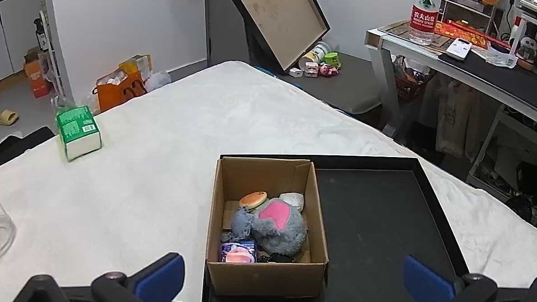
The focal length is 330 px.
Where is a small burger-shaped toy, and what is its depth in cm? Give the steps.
Location: (253, 200)
Edges: (240, 207), (266, 194)
Apparent size = sqrt((266 - 240)**2 + (207 - 194)**2) = 29 px
Physical size ~ 4.5 cm
Depth = focal length * physical size / apparent size = 330 * 4.5 / 29 = 51.2 cm
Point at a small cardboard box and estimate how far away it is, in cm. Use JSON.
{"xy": [267, 274], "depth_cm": 37.5}
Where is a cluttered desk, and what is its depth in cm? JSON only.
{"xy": [524, 74], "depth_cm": 61.0}
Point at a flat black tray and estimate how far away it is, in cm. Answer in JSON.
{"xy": [371, 236], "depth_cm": 51.5}
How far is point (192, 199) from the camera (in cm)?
55.4
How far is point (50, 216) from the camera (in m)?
0.495
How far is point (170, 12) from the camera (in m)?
1.532
